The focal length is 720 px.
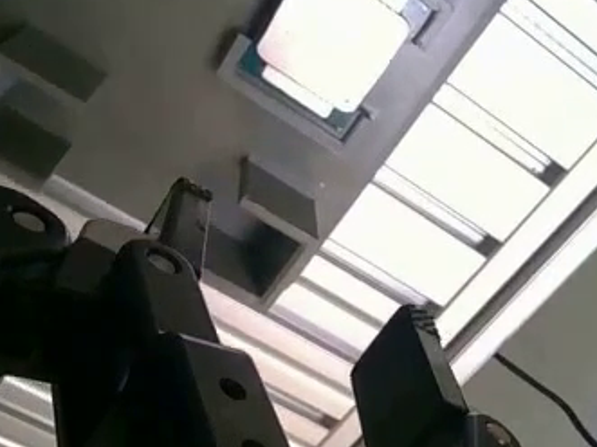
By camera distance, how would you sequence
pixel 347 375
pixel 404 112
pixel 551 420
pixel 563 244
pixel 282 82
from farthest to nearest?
pixel 551 420, pixel 347 375, pixel 563 244, pixel 404 112, pixel 282 82

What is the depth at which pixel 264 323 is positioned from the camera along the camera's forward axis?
1.073 ft

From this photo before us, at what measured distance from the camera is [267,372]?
0.34 m

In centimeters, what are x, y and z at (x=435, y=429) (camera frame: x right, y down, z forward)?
(2.4, 3.5, 12.0)

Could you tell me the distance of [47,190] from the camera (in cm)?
29.7

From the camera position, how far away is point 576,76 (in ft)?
0.94

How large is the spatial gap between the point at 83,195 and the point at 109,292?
208 mm

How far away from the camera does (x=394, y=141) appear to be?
11.27 inches

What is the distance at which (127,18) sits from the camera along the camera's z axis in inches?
10.29

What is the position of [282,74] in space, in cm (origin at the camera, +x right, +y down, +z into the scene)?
(-0.6, -5.2, 25.9)

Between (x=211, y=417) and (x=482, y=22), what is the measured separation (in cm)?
22.5

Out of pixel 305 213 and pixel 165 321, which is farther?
pixel 305 213

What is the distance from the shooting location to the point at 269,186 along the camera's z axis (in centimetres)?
27.5

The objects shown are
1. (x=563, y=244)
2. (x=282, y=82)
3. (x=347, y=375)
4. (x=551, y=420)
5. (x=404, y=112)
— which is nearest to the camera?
(x=282, y=82)

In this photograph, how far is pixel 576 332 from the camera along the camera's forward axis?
4.341ft

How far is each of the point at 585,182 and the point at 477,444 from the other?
0.22 m

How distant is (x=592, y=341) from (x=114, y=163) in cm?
124.3

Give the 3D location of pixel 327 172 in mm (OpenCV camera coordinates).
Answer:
(11, -20, 289)

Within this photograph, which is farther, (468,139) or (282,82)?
(468,139)

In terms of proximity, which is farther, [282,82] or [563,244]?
[563,244]

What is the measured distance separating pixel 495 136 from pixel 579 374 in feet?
3.97

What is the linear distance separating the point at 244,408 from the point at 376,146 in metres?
0.21

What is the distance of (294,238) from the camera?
0.26 meters
